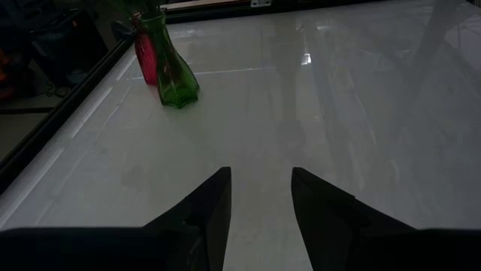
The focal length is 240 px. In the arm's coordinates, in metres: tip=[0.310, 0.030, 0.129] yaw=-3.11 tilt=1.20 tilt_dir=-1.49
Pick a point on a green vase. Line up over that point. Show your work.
Green vase: at (177, 86)
Where the gripper would land: below the picture
Gap right in the picture ≈ -0.112 m
Gap up in the picture ≈ 0.241 m
Picture right, in the arm's axes = (cos(yaw), sin(yaw)) = (cos(-3.11), sin(-3.11)) = (-1.000, -0.032)
Picture up, in the arm's axes = (-sin(yaw), cos(yaw)) = (0.032, -1.000)
Move = gap right × picture right + gap up × picture up = -0.112 × (-1.000, -0.032) + 0.241 × (0.032, -1.000) = (0.120, -0.237) m
New position = tip + move = (0.310, 0.030) + (0.120, -0.237) = (0.430, -0.207) m
Length of the move = √(0.120² + (-0.237)²) = 0.266 m
Already lined up (within 0.02 m)? 0.266 ≥ 0.02, so no
